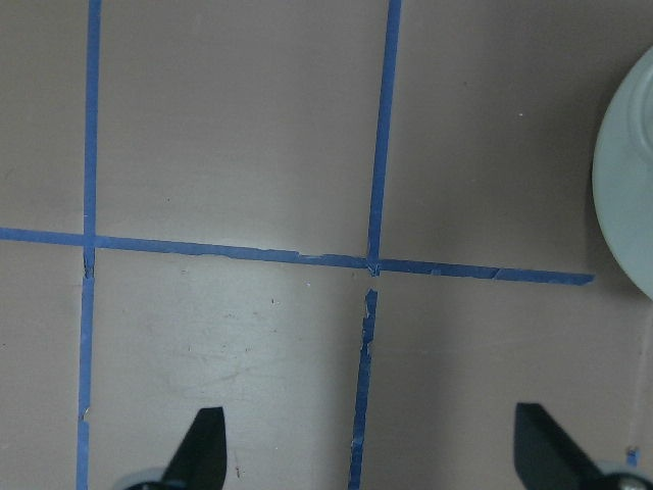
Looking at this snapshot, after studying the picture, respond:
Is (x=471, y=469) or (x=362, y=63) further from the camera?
(x=471, y=469)

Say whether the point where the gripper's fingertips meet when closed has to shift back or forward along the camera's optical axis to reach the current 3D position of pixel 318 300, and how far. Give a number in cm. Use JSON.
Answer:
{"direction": "forward", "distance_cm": 23.7}

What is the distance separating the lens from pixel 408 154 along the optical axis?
0.384 metres

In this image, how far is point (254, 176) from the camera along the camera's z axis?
1.271ft

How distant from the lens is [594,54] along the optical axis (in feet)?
1.226

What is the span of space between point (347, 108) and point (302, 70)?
0.047 metres

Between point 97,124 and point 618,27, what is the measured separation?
16.69 inches

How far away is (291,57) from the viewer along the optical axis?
1.238 ft

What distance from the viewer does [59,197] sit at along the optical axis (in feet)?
1.285

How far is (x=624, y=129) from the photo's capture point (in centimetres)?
35.2

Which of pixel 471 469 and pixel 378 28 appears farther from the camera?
pixel 471 469

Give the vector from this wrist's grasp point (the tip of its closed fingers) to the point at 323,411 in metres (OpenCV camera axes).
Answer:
(-0.017, 0.085, 0.247)

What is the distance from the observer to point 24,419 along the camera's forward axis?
1.353 ft

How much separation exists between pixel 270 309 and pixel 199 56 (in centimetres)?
21.3

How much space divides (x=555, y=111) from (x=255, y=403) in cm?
34.6

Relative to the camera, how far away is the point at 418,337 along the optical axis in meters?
0.400

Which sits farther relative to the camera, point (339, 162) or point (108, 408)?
point (108, 408)

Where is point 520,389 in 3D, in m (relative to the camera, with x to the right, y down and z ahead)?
(0.163, 0.122, 0.403)

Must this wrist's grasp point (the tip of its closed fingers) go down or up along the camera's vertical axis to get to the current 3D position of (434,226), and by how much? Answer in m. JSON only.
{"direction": "up", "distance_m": 0.075}

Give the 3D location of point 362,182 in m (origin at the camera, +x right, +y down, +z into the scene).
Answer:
(0.027, -0.053, 0.387)

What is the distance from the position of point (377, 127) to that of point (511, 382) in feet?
0.797

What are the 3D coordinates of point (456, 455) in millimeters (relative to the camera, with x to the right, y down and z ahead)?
(110, 181, 410)

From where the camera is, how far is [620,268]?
15.38 inches

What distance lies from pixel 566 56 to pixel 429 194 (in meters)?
0.152

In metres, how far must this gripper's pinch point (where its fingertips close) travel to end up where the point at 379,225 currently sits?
0.244
